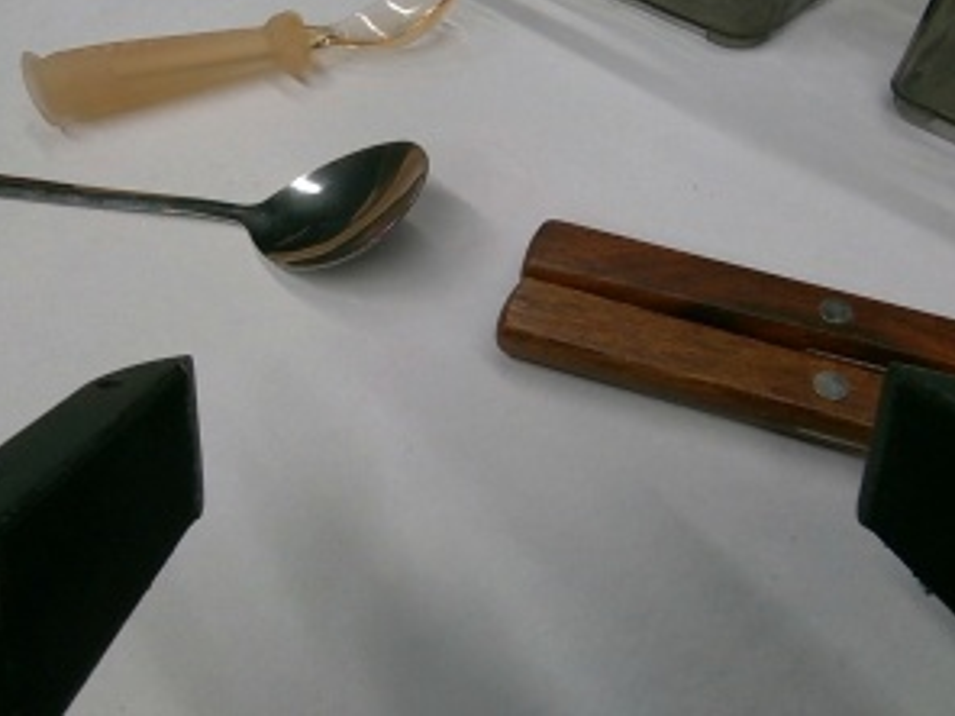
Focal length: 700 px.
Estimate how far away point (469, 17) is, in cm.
21.9
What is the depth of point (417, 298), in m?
0.155
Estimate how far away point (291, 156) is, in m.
0.187
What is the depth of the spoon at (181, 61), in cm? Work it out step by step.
Real size ≈ 12.4 cm
Opposite edges: (31, 95), (453, 1)
Apparent size = sqrt((453 - 31)^2 + (95 - 1)^2) = 432 px
Distance from the camera = focal length * real size / apparent size = 700 * 12.4 / 432 = 20.1 cm
